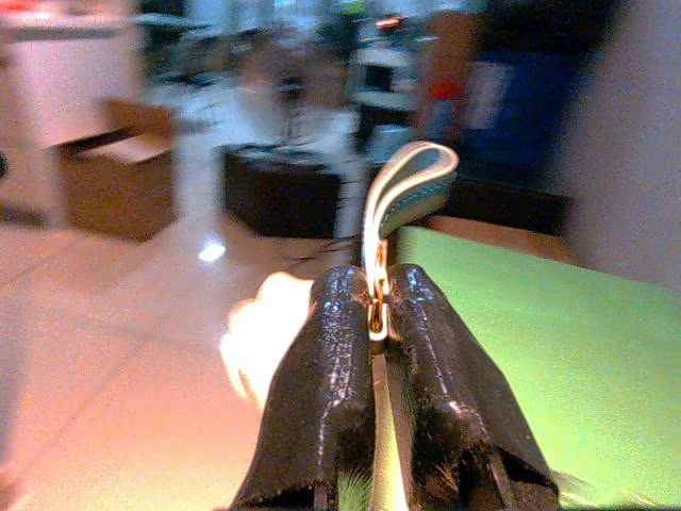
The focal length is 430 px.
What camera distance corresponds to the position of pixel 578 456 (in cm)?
37.7

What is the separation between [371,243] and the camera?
96 mm

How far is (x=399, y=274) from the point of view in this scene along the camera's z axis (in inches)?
3.54

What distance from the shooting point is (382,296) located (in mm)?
90

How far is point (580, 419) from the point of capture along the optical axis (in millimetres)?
414

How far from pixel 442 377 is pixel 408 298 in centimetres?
2.1

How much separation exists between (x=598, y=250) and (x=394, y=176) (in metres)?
0.88

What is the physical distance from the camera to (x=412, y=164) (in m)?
0.10

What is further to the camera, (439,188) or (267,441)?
(439,188)

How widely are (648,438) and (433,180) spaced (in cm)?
44.6

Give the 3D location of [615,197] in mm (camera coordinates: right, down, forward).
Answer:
(519, -100, 813)

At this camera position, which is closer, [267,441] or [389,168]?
[267,441]

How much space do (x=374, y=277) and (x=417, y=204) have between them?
25 millimetres

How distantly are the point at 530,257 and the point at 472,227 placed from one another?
27.1 cm

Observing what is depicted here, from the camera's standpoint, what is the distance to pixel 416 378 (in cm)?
6.5

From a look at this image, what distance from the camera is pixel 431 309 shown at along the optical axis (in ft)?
0.25

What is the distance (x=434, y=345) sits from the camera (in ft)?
0.22

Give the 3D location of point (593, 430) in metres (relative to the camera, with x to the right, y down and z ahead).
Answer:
(0.237, 0.170, 0.404)

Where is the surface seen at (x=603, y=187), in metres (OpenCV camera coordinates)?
(0.517, -0.123, 0.846)
